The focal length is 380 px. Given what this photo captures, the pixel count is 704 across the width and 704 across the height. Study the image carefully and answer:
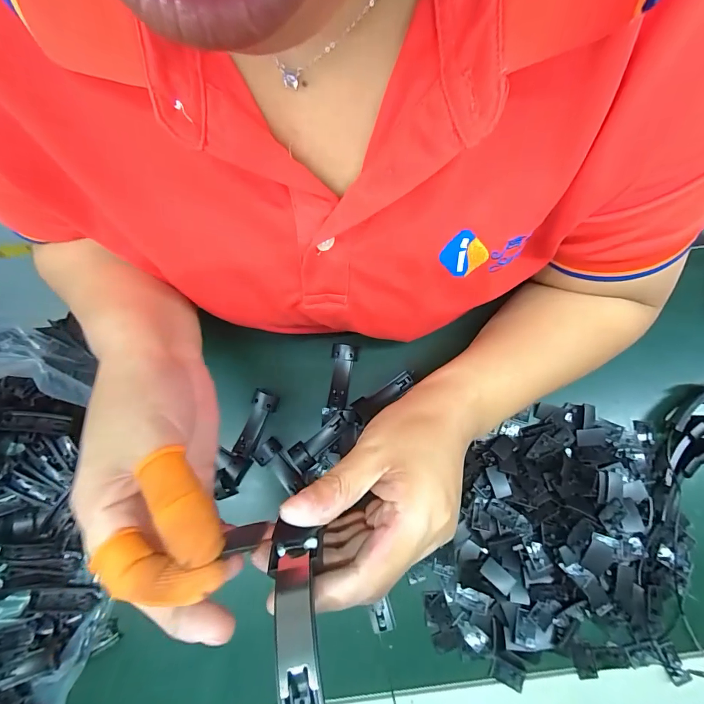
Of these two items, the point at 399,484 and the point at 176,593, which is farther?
the point at 399,484

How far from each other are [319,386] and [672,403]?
0.33 meters

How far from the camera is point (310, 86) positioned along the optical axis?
0.17 metres

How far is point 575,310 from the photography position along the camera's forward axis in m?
0.28

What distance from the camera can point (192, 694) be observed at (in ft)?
0.95

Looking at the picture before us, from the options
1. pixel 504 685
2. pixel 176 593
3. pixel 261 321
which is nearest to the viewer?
pixel 176 593

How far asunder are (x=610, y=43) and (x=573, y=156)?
4.1 centimetres

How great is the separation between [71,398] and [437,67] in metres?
0.36

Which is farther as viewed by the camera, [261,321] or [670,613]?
[670,613]

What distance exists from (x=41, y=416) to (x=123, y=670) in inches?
8.61

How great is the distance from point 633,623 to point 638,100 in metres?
0.37

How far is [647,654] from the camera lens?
0.30 meters

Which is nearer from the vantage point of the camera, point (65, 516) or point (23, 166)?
point (23, 166)

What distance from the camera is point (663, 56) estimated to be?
0.14 metres

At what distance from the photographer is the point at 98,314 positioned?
229mm

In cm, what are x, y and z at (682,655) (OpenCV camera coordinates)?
(26.5, 24.4, 30.4)

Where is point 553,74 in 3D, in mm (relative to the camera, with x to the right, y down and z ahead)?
(81, -111, 154)

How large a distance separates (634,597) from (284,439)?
0.31 m

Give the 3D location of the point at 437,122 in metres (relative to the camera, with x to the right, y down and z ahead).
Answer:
(0.036, -0.097, 0.161)

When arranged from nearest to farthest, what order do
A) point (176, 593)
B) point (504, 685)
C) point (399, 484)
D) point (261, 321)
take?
point (176, 593), point (399, 484), point (261, 321), point (504, 685)

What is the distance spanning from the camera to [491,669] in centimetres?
30.5

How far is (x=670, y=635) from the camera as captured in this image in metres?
0.31

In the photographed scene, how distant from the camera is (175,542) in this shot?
14.9cm
